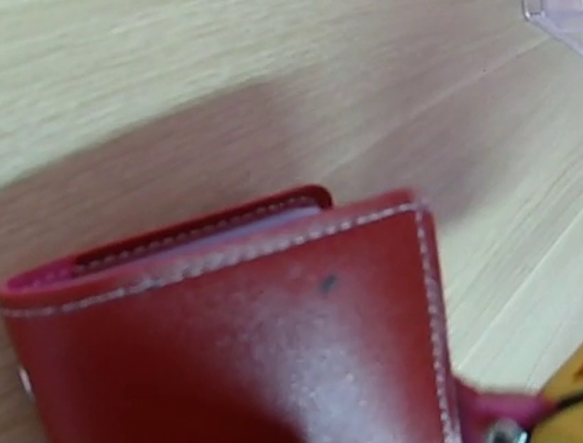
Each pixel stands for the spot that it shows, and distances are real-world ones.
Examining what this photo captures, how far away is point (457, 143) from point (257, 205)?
0.095m

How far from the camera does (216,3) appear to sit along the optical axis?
11.8cm

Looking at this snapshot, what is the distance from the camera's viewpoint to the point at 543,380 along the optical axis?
25.6 cm

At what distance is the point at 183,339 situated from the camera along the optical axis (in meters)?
0.084

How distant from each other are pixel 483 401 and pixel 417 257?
0.032 m

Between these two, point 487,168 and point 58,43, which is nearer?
point 58,43

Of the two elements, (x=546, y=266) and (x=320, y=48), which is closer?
(x=320, y=48)

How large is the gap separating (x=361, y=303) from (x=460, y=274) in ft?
0.347

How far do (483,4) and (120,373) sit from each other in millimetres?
189

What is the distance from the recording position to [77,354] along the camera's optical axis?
0.257 feet

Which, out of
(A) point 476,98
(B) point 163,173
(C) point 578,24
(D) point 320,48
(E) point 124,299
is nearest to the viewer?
(E) point 124,299

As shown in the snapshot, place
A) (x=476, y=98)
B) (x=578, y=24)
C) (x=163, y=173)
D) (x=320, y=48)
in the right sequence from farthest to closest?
(x=578, y=24), (x=476, y=98), (x=320, y=48), (x=163, y=173)

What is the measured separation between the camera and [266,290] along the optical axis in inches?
3.48

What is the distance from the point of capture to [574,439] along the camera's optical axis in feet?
0.290

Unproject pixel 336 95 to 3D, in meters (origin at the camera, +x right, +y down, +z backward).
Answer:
(0.011, -0.032, -0.145)

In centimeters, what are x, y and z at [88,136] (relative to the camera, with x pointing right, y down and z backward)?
(-3.7, -1.5, -10.0)

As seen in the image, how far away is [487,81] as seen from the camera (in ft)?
0.668

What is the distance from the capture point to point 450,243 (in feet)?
0.609

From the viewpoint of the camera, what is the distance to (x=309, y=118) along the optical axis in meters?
0.139

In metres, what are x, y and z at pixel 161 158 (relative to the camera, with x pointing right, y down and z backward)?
(-0.025, -0.012, -0.111)

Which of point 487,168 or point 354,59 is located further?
point 487,168

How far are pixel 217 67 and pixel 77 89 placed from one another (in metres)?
0.033

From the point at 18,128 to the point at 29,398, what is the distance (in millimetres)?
48
